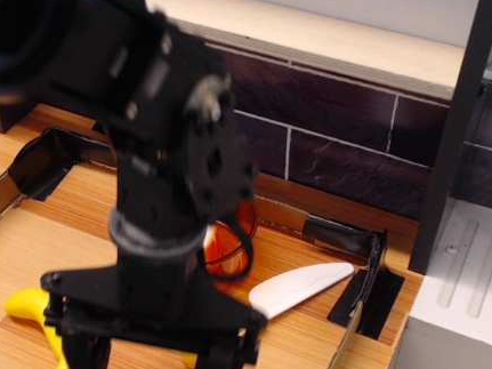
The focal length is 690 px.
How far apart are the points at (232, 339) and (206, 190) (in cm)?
8.6
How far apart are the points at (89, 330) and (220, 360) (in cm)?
6.1
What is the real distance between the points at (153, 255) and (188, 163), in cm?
4.6
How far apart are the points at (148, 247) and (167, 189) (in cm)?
2.8
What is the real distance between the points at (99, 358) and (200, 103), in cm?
16.5
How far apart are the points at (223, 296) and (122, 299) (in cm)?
4.6
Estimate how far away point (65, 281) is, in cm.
31.2
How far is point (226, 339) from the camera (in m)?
0.313
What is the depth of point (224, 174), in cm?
25.9
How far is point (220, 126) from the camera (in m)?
0.240
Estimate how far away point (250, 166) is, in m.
0.272
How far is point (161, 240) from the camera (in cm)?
26.7
